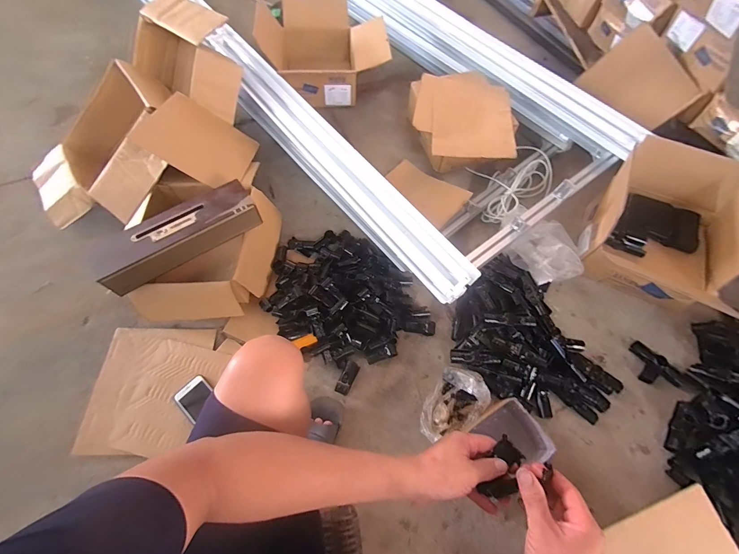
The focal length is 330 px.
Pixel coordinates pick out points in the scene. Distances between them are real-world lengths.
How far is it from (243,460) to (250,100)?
45.12 inches

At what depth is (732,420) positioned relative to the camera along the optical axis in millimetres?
736

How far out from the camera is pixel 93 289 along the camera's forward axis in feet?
3.120

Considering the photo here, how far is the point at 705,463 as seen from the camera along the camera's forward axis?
2.401ft

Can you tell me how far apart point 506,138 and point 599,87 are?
45.2cm

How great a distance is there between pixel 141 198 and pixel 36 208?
0.448 metres

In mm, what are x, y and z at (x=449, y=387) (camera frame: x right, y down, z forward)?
(205, 280, 836)

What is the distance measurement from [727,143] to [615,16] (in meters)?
0.655

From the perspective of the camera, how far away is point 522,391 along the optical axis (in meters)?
0.821

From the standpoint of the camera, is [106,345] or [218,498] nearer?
[218,498]

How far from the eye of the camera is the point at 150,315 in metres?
0.937

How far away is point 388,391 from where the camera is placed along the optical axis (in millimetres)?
837

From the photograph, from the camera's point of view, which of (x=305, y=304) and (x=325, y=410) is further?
(x=305, y=304)

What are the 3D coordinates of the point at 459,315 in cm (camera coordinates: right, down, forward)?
(25.2, 10.7, 91.7)

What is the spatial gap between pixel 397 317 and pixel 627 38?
1.179m

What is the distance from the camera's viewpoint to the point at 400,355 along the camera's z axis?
34.70 inches

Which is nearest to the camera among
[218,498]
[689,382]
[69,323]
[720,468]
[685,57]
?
[218,498]

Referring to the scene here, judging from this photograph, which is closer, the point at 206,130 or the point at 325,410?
the point at 325,410

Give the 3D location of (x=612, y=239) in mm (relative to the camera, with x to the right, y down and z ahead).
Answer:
(685, -105, 930)

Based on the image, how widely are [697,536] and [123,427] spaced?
1.211 meters

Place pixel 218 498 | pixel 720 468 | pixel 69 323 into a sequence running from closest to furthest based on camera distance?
pixel 218 498
pixel 720 468
pixel 69 323

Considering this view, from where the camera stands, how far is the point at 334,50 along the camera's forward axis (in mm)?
1429

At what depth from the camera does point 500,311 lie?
0.881m
